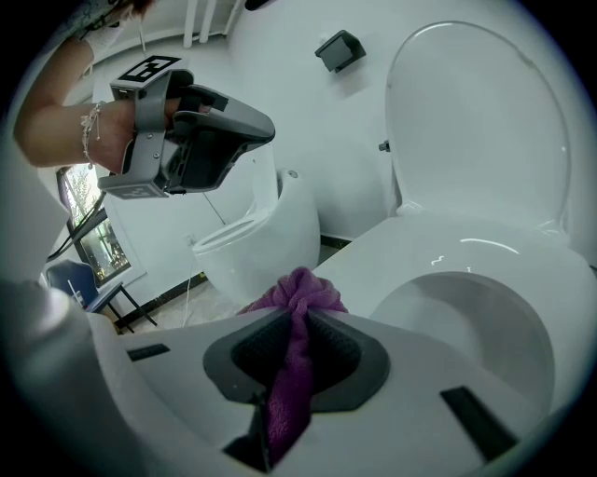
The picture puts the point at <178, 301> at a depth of 0.932 meters.
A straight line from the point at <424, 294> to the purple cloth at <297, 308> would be 0.276 meters long.
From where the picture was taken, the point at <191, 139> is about 0.115 meters away.
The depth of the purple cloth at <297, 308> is 0.102 meters.
